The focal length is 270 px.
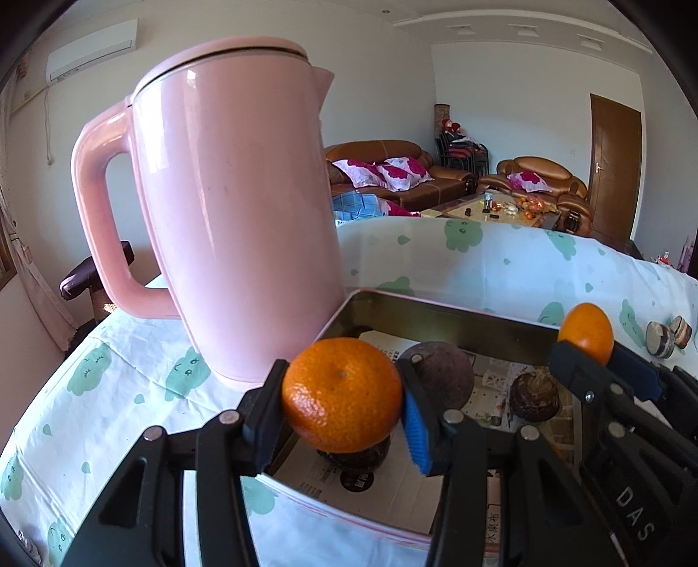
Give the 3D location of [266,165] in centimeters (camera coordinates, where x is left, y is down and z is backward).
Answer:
(3.8, -6.8, -12.1)

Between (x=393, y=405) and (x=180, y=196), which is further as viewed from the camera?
(x=180, y=196)

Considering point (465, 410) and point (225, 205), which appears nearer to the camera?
point (225, 205)

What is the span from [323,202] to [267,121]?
6.8 cm

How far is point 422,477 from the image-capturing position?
0.12 metres

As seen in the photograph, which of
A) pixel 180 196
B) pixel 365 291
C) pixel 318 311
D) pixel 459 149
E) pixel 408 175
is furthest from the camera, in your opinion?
pixel 459 149

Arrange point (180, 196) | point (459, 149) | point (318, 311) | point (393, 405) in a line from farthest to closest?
point (459, 149)
point (318, 311)
point (180, 196)
point (393, 405)

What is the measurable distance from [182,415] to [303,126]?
0.715ft

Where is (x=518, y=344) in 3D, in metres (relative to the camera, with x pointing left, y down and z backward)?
(-0.135, 0.035, -0.170)

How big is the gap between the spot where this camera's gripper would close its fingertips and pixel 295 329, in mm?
54

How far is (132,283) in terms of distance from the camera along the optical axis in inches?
6.37

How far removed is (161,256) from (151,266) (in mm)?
2169

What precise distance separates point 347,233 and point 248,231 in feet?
0.58

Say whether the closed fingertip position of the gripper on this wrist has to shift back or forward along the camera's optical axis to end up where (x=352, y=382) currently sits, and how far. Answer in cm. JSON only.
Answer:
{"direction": "back", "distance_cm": 4.3}

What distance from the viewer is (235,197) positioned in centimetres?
12.0

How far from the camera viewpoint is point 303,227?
152 millimetres

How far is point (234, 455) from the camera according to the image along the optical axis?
0.06 metres

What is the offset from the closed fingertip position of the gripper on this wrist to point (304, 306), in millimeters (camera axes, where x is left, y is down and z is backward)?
(23, -29, -41)

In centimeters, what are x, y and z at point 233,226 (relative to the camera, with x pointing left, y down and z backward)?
(5.6, -3.8, -12.8)

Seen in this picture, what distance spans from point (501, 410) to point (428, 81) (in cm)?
477.4

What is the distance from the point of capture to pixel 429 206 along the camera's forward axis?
234.5cm

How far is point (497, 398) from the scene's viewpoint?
0.520 feet

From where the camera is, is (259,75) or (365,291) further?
(365,291)

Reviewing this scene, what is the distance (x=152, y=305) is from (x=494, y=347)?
269 millimetres

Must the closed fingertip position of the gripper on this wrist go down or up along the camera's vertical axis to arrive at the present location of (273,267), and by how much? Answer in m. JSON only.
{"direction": "up", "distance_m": 0.053}

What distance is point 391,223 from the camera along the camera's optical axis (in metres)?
0.29

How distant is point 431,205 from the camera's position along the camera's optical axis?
2362 mm
